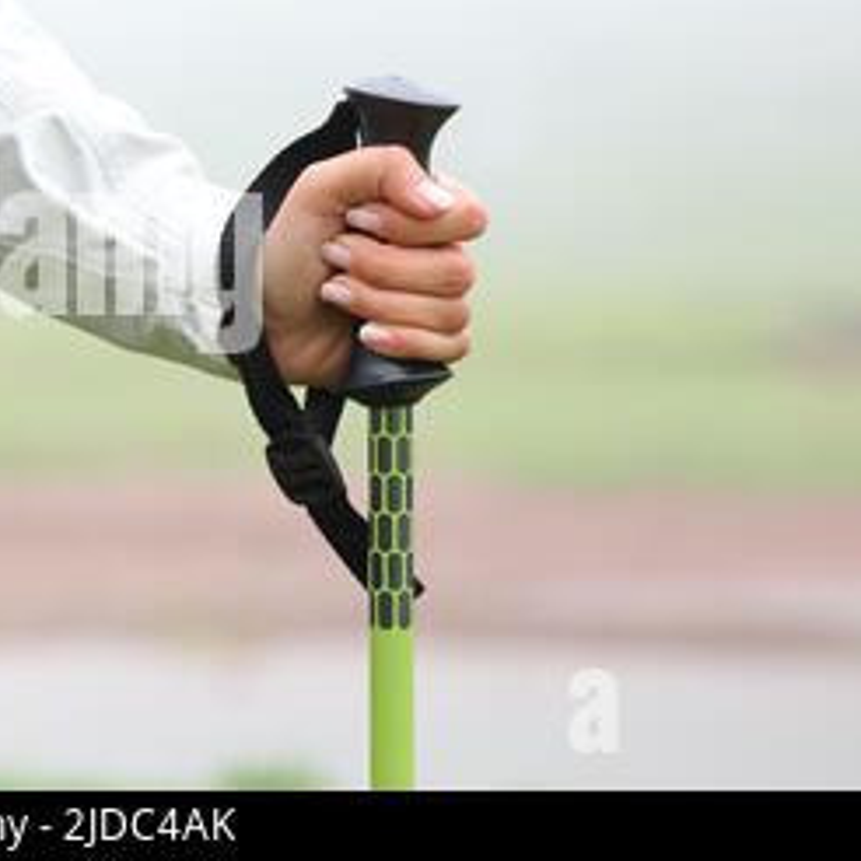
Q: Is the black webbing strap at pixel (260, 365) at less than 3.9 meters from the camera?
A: yes
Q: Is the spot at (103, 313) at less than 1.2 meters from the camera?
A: no
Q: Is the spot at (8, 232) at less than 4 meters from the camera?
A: yes
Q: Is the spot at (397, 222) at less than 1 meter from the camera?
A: no
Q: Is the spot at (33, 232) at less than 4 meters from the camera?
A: yes
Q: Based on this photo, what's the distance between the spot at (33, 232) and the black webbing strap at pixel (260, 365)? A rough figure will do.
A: approximately 13 centimeters
